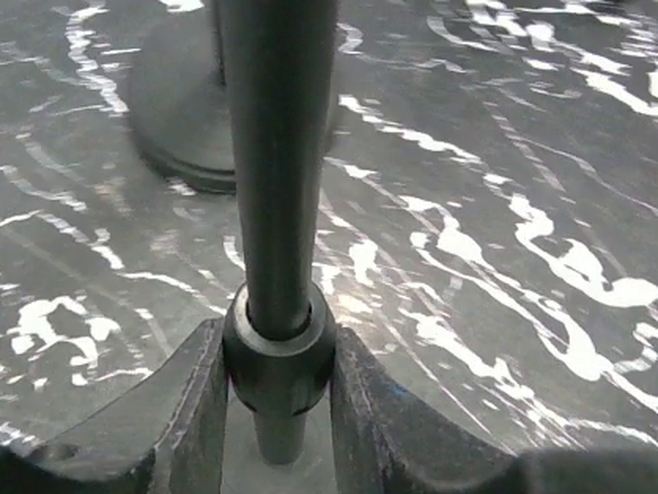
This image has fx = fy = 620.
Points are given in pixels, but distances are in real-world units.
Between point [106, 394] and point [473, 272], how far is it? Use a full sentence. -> Between point [473, 272] and point [106, 394], the distance is 176 mm.
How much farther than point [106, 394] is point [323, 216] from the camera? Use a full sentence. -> Along the optical axis, point [323, 216] lies beyond point [106, 394] by 51 mm.
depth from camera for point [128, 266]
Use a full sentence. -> In this image, the depth of point [128, 266] is roughly 279 mm.
